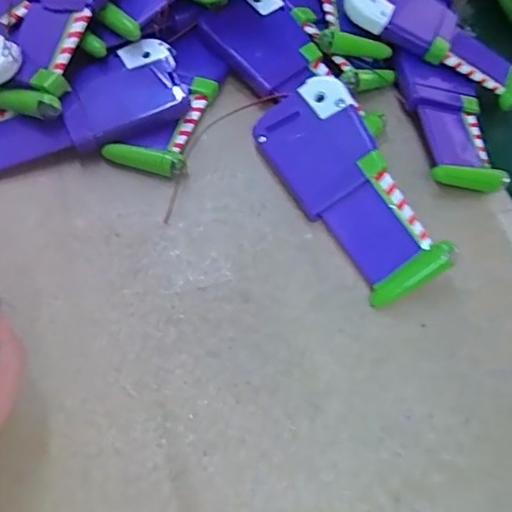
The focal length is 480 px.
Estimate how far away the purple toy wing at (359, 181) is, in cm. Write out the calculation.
Opposite edges: (286, 95), (415, 286)
Physical size ≈ 11.4 cm
Size in pixels = √((415 − 286)² + (286 − 95)²) = 230 px
Distance = focal length × physical size ÷ size in pixels = 480 × 11.4 ÷ 230 = 23.8 cm
